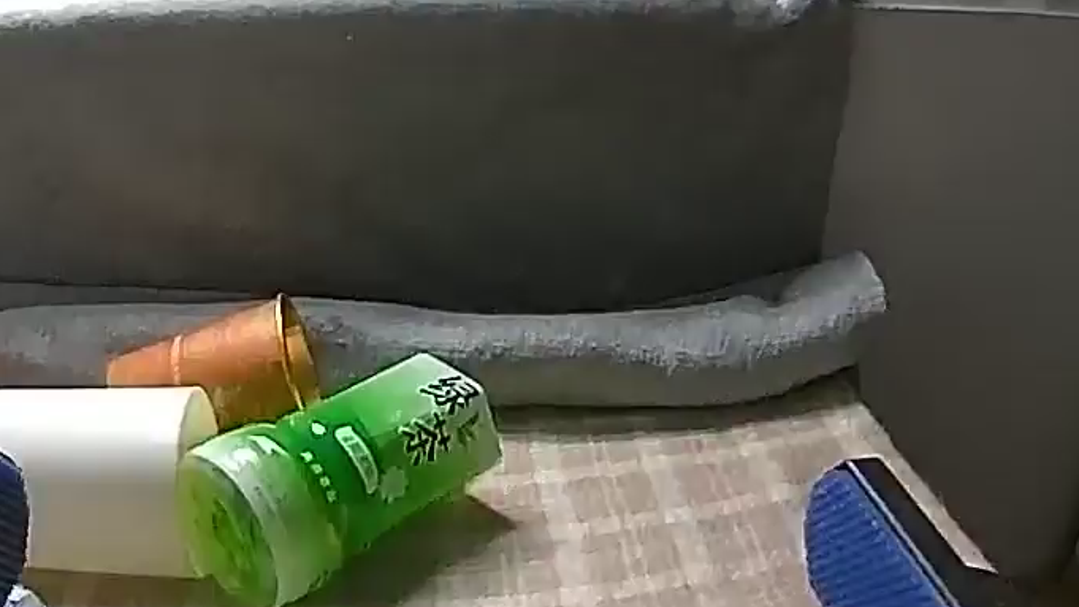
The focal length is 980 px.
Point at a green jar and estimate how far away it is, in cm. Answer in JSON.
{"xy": [292, 498], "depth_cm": 31.9}
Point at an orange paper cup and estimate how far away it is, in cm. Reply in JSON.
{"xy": [257, 362], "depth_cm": 39.5}
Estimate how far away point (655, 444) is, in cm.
43.0
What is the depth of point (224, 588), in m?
0.34
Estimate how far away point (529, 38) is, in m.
0.47
